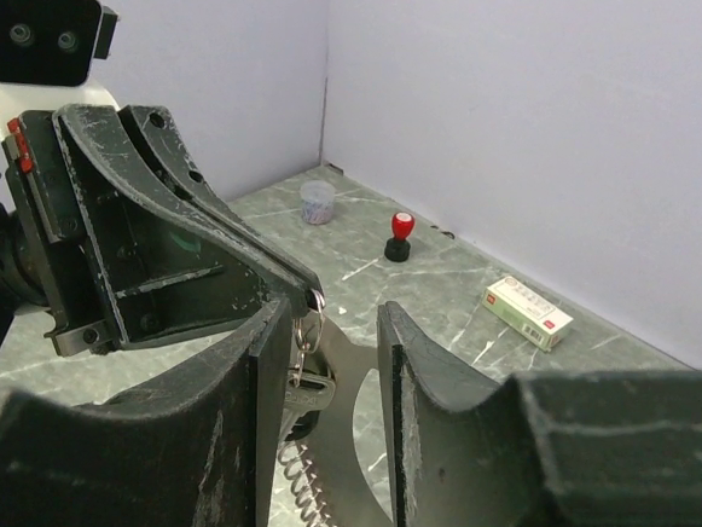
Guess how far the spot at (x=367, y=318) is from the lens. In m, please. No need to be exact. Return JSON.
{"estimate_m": 0.67}
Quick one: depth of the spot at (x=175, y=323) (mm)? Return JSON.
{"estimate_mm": 195}
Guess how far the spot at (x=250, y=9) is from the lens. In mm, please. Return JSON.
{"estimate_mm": 721}
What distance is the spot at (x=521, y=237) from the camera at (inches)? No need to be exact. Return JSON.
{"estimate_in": 30}
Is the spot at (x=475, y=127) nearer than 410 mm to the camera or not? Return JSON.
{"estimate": false}
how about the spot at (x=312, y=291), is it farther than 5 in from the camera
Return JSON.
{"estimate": true}
